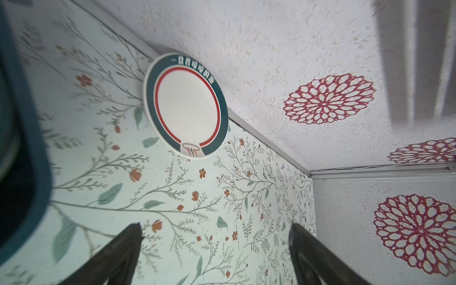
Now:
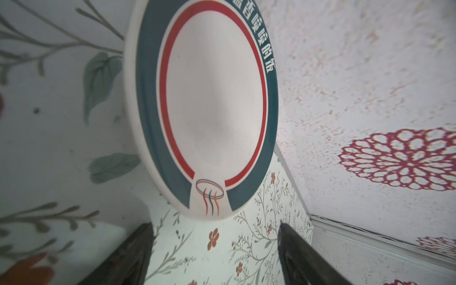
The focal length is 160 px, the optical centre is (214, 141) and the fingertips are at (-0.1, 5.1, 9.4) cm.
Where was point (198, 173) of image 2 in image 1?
[183, 140]
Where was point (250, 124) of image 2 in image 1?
[209, 113]
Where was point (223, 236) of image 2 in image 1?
[209, 173]
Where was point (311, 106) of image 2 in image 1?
[248, 91]
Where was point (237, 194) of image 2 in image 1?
[208, 148]
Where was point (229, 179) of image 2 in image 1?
[202, 142]
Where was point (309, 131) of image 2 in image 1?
[258, 105]
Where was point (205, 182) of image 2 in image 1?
[187, 144]
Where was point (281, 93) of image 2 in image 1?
[227, 90]
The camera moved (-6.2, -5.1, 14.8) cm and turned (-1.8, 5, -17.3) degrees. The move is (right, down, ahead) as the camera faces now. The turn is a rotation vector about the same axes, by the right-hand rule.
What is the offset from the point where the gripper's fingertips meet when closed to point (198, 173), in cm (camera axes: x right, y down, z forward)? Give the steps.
In image 1: (183, 140)
Lens distortion: small
With the camera's turn undone = (183, 140) rotated by (1.8, -5, 17.3) degrees = (171, 123)
Parallax in y = 123 − 173 = -50 px
Pixels from centre = 123 − 141 = -18 px
Depth = (focal length × move down − pixels from centre × move ahead) / parallax = (160 × (-5.1) − (-18) × 14.8) / (-50) = (-816 − (-266.4)) / (-50) = -549.6 / (-50) = 11.0 cm
Right of the camera = (x − centre x) × depth / focal length = (198 − 214) × 11.0 / 160 = -1.1 cm
Down from the camera = (y − centre y) × depth / focal length = (173 − 141) × 11.0 / 160 = 2.2 cm
From the fingertips = (right, down, depth) − fingertips = (-1.1, 2.2, 11.0) − (-0.1, 5.1, 9.4) = (-1.0, -2.9, 1.6) cm
If I closed now, would that point be between the fingertips? no
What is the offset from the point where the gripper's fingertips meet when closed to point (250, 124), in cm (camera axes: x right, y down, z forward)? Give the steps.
In image 1: (209, 113)
Lens distortion: small, but non-square pixels can throw off triangulation
Estimated depth ≈ 17.5 cm
Right of the camera = (x − centre x) × depth / focal length = (250 − 214) × 17.5 / 160 = 3.9 cm
Down from the camera = (y − centre y) × depth / focal length = (124 − 141) × 17.5 / 160 = -1.9 cm
From the fingertips = (right, down, depth) − fingertips = (3.9, -1.9, 17.5) − (-0.1, 5.1, 9.4) = (4.0, -7.0, 8.1) cm
If I closed now, would that point be between the fingertips? no
